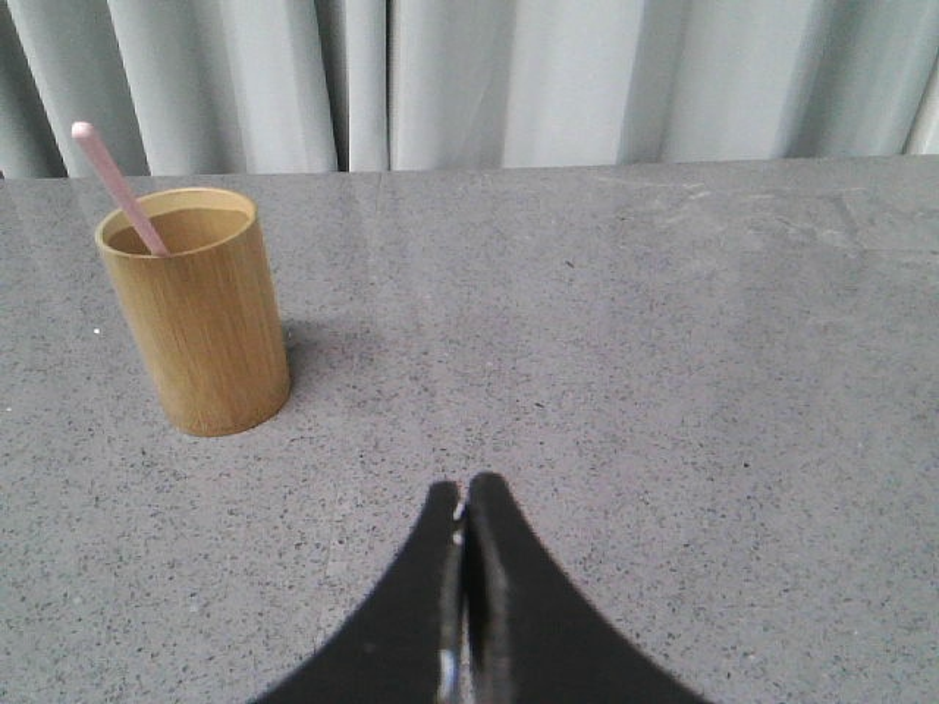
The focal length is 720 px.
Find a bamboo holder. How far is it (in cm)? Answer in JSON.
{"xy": [200, 304], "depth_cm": 38.2}
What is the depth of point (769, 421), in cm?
44.8
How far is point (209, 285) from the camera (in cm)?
37.9
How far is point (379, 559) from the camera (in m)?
0.372
